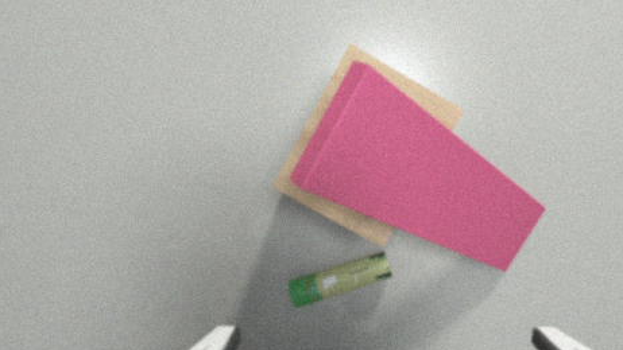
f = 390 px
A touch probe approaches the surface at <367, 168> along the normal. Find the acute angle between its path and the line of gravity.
37°
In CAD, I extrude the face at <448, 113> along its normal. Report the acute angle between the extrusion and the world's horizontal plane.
90°
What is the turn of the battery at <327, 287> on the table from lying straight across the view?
19°
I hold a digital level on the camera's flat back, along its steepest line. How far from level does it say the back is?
7°
